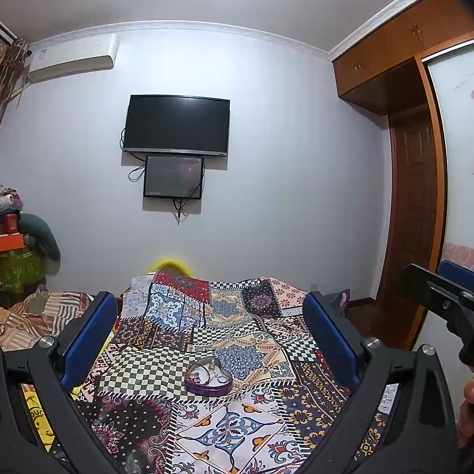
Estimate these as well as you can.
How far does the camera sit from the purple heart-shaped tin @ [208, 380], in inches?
16.1in.

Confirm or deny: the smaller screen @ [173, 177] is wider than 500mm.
Nope.

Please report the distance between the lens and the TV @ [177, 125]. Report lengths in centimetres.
146.3cm.

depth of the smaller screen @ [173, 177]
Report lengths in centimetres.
151.0cm.

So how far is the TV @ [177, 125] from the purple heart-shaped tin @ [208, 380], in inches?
58.8in.

